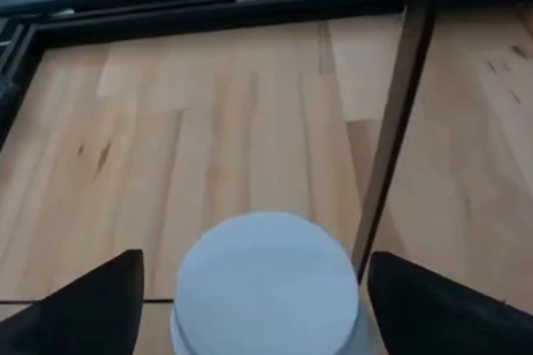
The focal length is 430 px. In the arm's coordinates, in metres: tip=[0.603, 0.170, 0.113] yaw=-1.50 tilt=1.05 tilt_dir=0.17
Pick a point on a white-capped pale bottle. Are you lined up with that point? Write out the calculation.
White-capped pale bottle: at (266, 304)
Where the gripper would land if lowered straight down: (265, 274)
Error right in the picture ≈ 0.002 m
Error up in the picture ≈ -0.019 m
Picture right, in the arm's axes = (cos(yaw), sin(yaw)) = (cos(-1.50), sin(-1.50)) = (0.071, -0.997)
Picture up, in the arm's axes = (-sin(yaw), cos(yaw)) = (0.997, 0.071)
Move = error right × picture right + error up × picture up = 0.002 × (0.071, -0.997) + (-0.019) × (0.997, 0.071) = (-0.019, -0.003) m
Target = tip + move = (0.603, 0.170) + (-0.019, -0.003) = (0.584, 0.167) m
Distance to move = √((-0.019)² + (-0.003)²) = 0.019 m
Lined up (within 0.02 m)? 0.019 < 0.02, so yes
